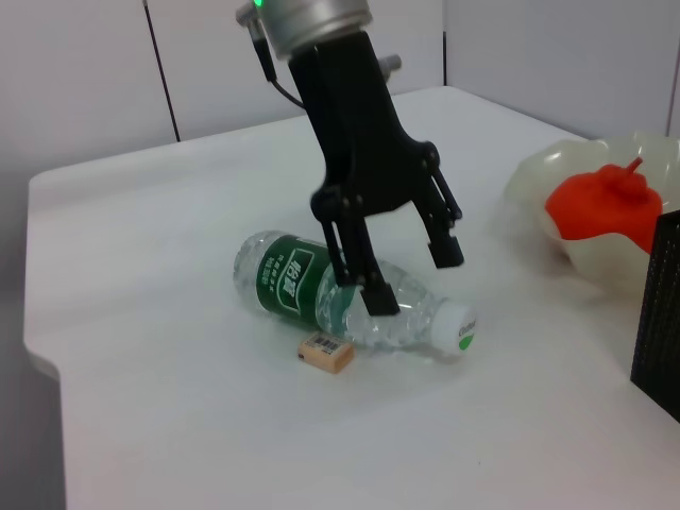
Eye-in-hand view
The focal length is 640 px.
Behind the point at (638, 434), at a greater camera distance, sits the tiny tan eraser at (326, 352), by 6.7 cm.
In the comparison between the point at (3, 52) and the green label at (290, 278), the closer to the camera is the green label at (290, 278).
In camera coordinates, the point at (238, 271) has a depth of 47.3 cm.
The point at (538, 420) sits 36.9 cm from the camera.
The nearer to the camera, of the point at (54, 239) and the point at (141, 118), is the point at (54, 239).
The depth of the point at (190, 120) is 86.9 cm.
